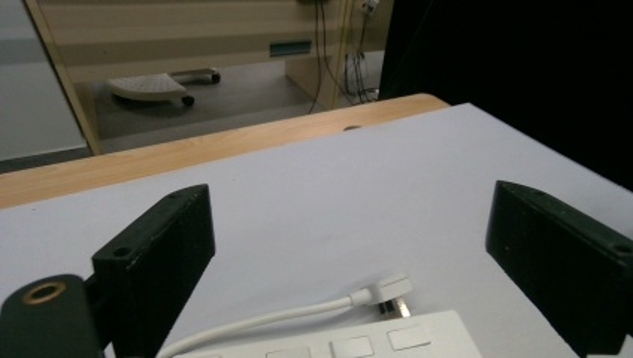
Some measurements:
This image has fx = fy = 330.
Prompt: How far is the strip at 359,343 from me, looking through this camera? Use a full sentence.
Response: The distance between the lens and the strip at 359,343 is 23.0 centimetres.

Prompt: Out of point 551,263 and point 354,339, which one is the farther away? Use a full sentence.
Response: Of point 551,263 and point 354,339, the one with the larger depth is point 354,339.

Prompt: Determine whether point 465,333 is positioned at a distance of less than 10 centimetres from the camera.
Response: No.

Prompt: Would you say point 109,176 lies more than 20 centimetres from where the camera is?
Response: Yes.

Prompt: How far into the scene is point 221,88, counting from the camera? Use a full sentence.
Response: The camera sees point 221,88 at a depth of 194.6 centimetres.

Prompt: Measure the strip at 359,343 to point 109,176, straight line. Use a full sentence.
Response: Taking depth into account, the strip at 359,343 and point 109,176 are 36.2 centimetres apart.

